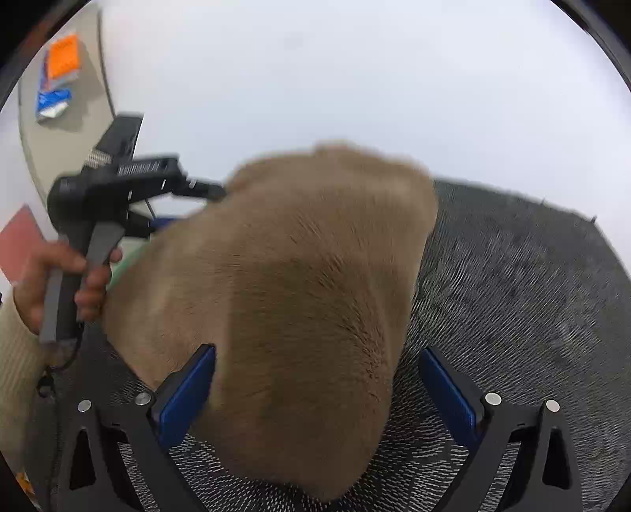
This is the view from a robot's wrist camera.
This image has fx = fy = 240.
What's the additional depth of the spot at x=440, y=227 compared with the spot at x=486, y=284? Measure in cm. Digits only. 7.8
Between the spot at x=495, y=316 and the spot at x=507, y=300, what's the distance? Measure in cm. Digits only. 2.9
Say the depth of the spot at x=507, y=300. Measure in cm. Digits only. 19.2
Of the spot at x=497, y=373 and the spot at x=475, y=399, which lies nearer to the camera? spot at x=475, y=399
